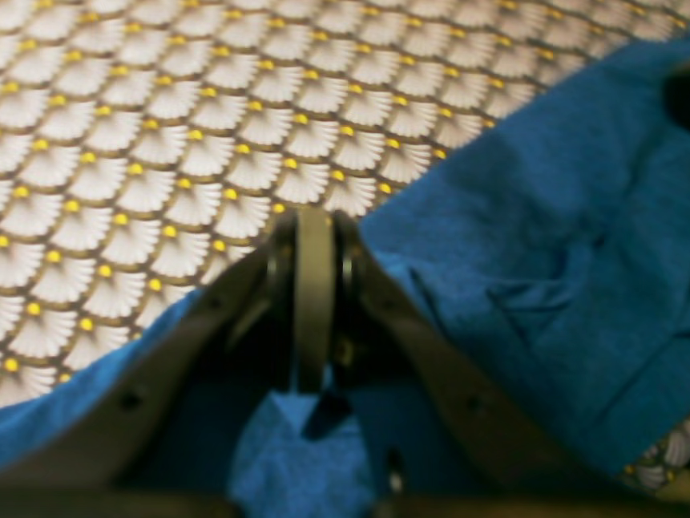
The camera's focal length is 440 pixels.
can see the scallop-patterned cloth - Yes
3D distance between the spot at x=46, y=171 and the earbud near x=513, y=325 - No earbud in view
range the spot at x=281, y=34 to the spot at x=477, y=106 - 4.9 inches
